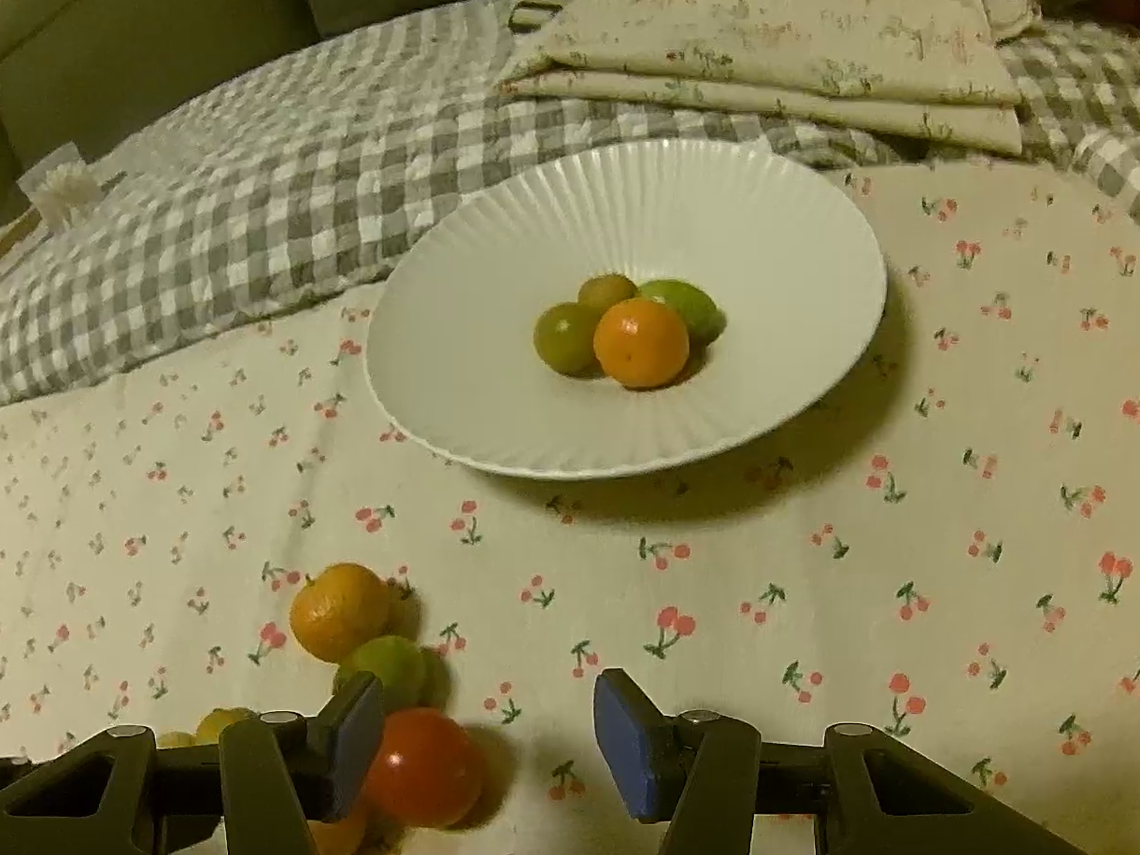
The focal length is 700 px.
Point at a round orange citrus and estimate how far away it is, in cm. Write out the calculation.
Location: (641, 343)
Edges: (593, 342), (689, 342)
Size in pixels = 689 - 593 = 96 px
Actual size ≈ 3.6 cm
Distance = focal length * actual size / size in pixels = 700 * 3.6 / 96 = 26.2 cm
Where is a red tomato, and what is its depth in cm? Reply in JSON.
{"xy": [423, 777], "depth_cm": 18.4}
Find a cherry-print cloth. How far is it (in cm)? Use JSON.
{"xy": [984, 553], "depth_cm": 18.2}
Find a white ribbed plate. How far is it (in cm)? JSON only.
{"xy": [734, 220], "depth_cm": 27.9}
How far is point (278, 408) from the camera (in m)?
0.346
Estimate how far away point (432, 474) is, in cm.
28.6
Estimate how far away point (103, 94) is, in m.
0.756
